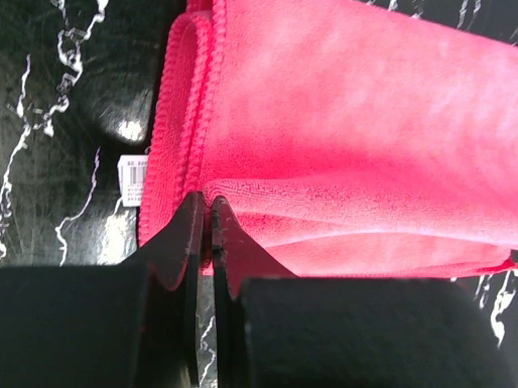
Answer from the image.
Edge to edge, how wide is the small white label tag, in millimetres?

12 mm.

How long is the small white label tag, as best you can tell, in millimetres?

25 mm.

How far are the red cloth located at 364,134 and the small white label tag located at 133,166 from each other, in millimetres?

126 mm.

